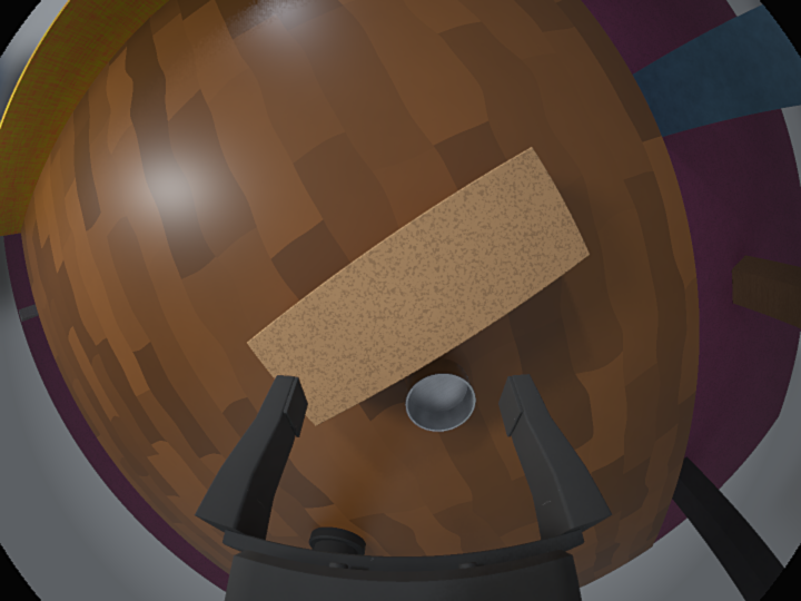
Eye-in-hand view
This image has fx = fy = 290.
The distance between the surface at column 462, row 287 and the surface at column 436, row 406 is 14.5 cm.
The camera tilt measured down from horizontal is 77 deg.
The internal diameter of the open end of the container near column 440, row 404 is 5.9 cm.
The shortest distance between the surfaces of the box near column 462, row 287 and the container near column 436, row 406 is 2.4 cm.
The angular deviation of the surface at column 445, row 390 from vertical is 90 deg.
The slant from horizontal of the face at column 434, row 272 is 0 deg.
